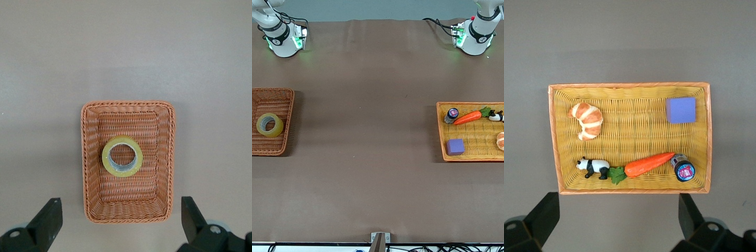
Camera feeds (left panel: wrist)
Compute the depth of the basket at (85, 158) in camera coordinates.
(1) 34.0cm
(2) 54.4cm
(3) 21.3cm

(2) 54.4cm

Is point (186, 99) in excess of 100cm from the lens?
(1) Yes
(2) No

(2) No

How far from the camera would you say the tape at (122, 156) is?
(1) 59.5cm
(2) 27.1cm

(1) 59.5cm

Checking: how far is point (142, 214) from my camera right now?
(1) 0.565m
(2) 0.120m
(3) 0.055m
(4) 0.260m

(1) 0.565m

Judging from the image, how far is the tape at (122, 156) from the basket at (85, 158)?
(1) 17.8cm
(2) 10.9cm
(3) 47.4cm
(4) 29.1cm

(2) 10.9cm

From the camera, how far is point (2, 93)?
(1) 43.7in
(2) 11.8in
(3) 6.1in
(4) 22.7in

(4) 22.7in

